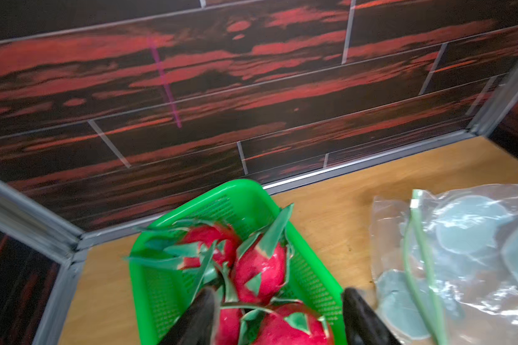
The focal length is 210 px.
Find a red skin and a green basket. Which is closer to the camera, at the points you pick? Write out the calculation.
Red skin: at (252, 264), depth ~ 33.3 cm
Green basket: at (238, 204), depth ~ 44.1 cm
Compare the depths: 33.3 < 44.1
Closer to the camera: red skin
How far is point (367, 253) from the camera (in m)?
0.431
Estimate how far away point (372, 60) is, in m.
0.396
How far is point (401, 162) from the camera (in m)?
0.580
